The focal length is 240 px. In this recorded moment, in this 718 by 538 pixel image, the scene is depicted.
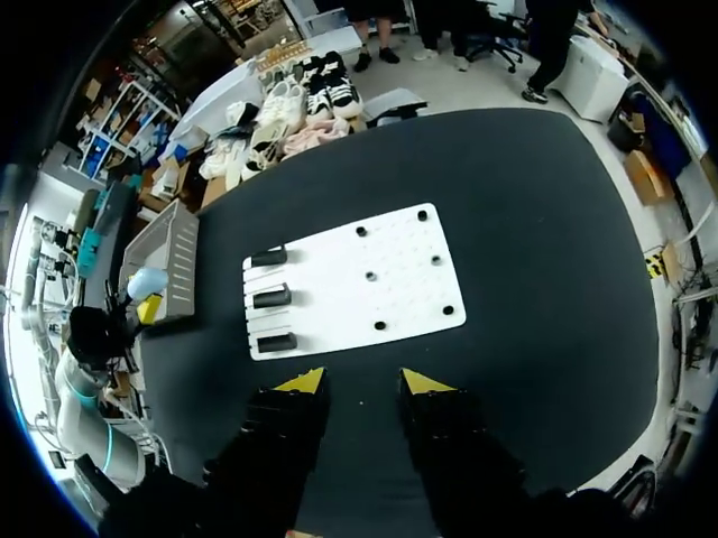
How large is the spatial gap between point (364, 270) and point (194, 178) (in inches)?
71.08

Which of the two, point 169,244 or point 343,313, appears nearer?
point 343,313

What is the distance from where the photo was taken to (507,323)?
0.246 m

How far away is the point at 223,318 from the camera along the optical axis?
350 mm

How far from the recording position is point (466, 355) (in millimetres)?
252

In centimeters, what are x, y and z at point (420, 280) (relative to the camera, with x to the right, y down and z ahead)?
(6.6, -0.1, 27.4)

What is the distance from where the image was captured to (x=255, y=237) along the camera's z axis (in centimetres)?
36.3

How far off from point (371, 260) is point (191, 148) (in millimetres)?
2049

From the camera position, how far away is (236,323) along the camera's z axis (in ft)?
1.118

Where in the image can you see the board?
(353, 281)

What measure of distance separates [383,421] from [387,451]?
1.81 inches

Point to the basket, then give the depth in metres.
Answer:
(174, 263), 0.338 metres

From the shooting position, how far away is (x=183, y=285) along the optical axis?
0.356 m

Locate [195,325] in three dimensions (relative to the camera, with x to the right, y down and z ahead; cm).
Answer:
(-32.6, 8.6, 36.9)

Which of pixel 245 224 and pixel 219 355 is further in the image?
pixel 245 224

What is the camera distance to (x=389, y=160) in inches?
12.81

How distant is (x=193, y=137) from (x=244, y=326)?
72.77 inches

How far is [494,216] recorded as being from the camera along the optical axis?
0.271 m

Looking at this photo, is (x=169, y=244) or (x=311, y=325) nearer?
(x=311, y=325)
